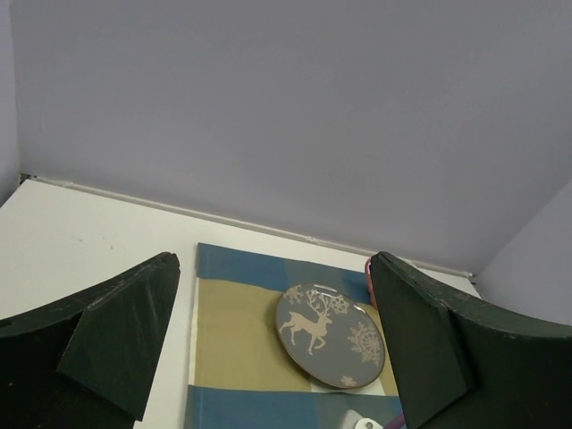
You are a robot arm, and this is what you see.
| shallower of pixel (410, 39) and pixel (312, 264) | Pixel (410, 39). |
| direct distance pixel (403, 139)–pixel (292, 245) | 33cm. |
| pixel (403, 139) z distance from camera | 73cm. |
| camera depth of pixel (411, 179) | 80cm. |
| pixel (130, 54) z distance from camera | 57cm. |
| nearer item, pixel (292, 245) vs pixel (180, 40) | Pixel (180, 40). |
